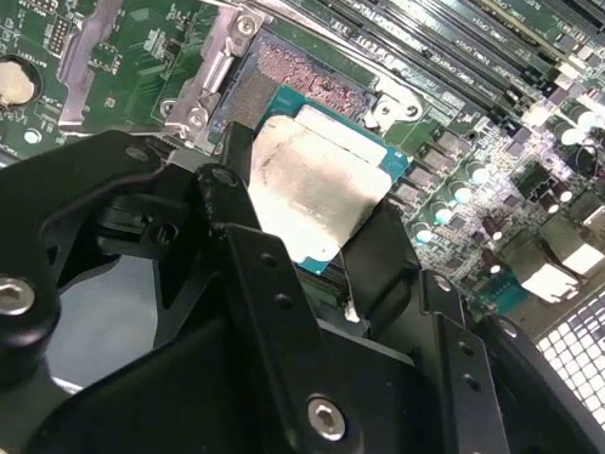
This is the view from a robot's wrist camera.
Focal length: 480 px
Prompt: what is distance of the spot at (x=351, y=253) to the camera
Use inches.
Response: 6.2 inches

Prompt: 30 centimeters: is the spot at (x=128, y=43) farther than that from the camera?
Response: no

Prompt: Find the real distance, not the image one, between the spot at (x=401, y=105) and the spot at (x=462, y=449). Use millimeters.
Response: 166 millimeters

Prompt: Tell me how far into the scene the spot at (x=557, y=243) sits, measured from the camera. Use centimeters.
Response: 24.1 centimeters

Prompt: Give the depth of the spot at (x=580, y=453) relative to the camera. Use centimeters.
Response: 9.2 centimeters

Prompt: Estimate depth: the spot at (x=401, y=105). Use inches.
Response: 8.4 inches

